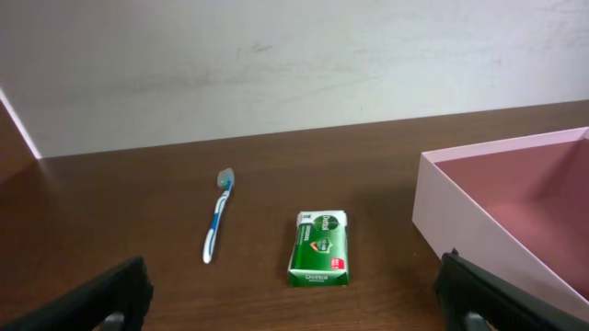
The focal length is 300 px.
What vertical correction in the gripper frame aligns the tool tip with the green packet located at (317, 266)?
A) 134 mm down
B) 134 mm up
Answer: A
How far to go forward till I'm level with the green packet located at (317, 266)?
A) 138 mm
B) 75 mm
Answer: A
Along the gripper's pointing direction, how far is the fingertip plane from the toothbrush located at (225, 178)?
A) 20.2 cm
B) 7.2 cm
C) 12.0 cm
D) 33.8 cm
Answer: D
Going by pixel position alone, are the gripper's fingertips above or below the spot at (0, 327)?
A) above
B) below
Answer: A
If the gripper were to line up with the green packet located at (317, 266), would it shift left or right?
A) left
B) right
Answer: B
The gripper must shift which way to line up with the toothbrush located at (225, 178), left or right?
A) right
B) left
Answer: B
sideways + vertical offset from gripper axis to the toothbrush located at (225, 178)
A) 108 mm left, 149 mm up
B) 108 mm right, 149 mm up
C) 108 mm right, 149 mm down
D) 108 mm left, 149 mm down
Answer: D
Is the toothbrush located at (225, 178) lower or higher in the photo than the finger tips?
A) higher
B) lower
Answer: A
